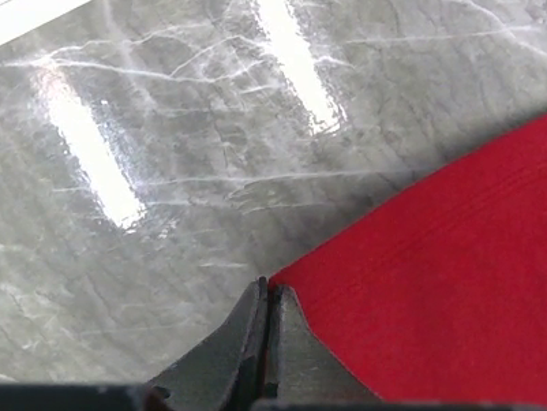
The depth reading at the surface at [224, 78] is 20.7 centimeters.
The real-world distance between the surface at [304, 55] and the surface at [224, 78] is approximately 3.2 centimeters.
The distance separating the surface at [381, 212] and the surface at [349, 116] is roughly 4.1 centimeters.
